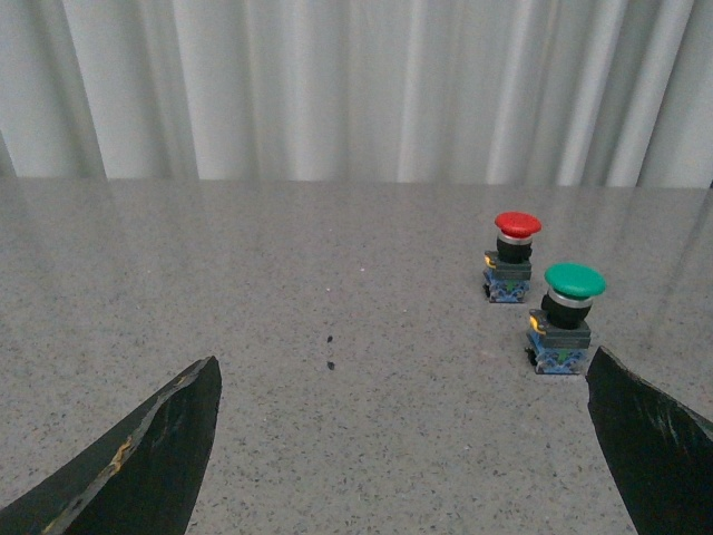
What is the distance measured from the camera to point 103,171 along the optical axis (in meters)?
0.719

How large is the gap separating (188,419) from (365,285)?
343mm

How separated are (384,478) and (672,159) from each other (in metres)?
0.699

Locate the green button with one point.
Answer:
[572, 318]

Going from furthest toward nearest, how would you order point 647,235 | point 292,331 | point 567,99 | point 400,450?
point 567,99 > point 647,235 > point 292,331 > point 400,450

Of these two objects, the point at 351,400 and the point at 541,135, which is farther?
the point at 541,135

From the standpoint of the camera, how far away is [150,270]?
44.7cm

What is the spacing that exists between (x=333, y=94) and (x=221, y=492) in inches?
22.00

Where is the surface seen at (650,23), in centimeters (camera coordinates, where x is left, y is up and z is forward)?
(-39.9, 33.9, 59.8)

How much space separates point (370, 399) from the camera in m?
0.296

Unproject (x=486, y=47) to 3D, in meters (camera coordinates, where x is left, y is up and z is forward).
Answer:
(-0.183, 0.318, 0.619)

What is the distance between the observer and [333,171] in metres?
0.701

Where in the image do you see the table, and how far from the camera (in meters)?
(279,280), 0.432 meters

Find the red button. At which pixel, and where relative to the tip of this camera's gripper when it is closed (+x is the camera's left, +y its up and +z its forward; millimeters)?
(515, 256), offset (-126, 36, 276)

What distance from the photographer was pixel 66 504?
60 millimetres

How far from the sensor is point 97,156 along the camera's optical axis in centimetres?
71.3

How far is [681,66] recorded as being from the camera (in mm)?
618

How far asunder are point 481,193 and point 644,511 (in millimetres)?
610

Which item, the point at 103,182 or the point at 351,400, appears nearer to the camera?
the point at 351,400

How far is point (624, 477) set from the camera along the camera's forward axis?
3.45 inches
